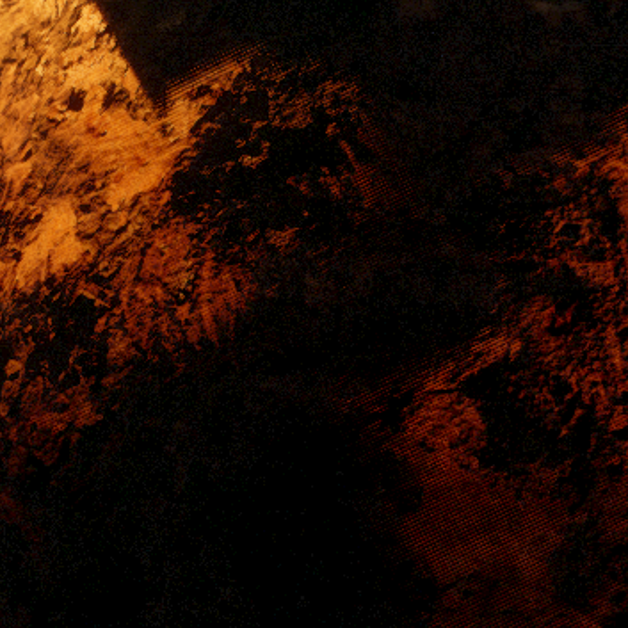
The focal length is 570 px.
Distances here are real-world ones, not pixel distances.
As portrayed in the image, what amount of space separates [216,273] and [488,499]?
723mm

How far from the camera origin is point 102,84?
155cm

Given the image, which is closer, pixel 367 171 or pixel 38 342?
pixel 367 171

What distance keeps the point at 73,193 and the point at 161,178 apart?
0.32 meters

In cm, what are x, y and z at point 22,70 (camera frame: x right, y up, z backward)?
(-102, 85, -182)

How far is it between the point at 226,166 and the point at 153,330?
1.42 ft

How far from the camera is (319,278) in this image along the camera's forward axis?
1.27m

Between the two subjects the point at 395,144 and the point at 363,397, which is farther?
the point at 395,144

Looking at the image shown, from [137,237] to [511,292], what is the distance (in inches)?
34.5

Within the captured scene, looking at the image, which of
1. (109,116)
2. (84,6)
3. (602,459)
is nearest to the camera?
(602,459)

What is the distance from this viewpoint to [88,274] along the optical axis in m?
1.41

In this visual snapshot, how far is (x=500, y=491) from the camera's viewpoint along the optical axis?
1.17 m

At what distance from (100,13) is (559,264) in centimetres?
146

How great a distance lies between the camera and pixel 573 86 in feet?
4.33

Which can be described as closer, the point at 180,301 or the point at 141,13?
the point at 180,301

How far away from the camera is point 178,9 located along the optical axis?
4.92ft

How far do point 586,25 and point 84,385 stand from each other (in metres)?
1.45

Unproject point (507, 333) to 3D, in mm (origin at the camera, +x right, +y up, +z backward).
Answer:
(396, -33, -1244)

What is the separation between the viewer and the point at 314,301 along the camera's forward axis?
4.22 feet

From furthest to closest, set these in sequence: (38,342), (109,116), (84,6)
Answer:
1. (84,6)
2. (109,116)
3. (38,342)

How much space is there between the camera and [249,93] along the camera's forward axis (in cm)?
139

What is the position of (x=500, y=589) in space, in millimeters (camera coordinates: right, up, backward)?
(338, -504, -1159)

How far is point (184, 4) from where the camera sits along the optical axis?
151 centimetres
